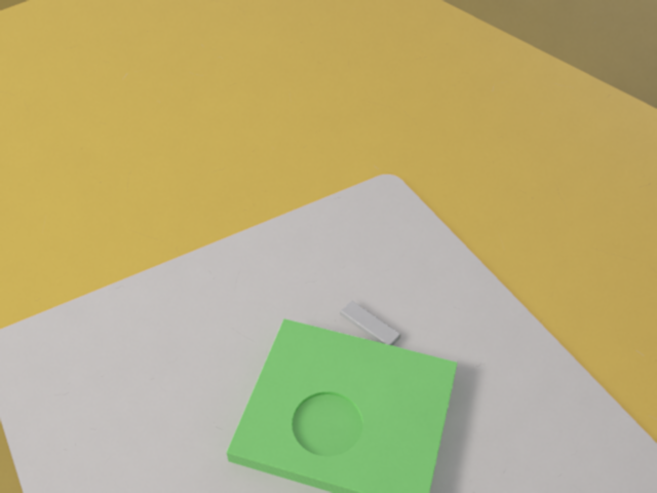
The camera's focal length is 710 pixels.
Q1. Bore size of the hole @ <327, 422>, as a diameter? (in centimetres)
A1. roughly 5.3 cm

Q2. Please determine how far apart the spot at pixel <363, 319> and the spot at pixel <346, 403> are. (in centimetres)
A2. roughly 8.3 cm

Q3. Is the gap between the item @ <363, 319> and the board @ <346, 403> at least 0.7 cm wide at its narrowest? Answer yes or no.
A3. no

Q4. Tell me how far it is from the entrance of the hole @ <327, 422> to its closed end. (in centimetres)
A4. roughly 0.4 cm

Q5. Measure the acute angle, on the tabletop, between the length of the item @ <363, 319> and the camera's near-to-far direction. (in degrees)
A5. roughly 48 degrees

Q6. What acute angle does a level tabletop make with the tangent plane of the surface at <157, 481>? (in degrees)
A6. roughly 0 degrees

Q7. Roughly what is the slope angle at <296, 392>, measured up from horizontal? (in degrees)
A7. roughly 0 degrees

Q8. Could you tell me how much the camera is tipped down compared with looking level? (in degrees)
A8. roughly 48 degrees

